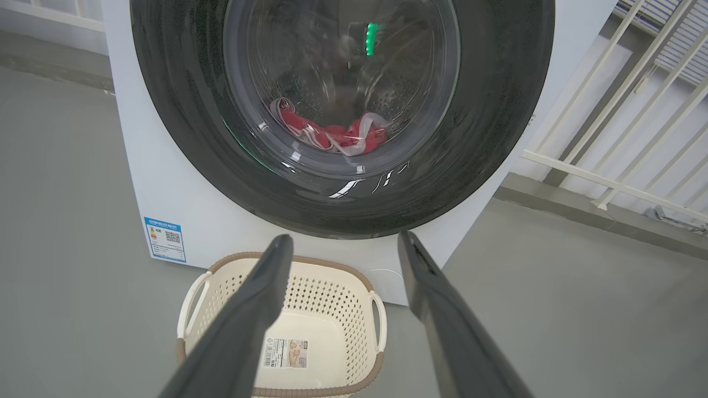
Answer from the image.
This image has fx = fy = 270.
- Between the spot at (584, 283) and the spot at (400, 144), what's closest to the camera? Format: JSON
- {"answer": "spot at (400, 144)"}
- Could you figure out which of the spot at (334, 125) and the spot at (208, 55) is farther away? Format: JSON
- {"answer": "spot at (334, 125)"}
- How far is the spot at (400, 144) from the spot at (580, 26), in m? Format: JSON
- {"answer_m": 0.254}
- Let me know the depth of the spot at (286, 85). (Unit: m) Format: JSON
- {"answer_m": 0.416}
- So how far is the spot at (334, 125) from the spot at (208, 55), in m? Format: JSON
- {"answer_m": 0.205}
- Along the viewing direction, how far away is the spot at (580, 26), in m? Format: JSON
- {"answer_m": 0.295}
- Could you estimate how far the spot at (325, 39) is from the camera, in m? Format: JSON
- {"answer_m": 0.374}
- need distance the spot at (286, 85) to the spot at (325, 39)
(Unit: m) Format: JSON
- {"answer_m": 0.091}
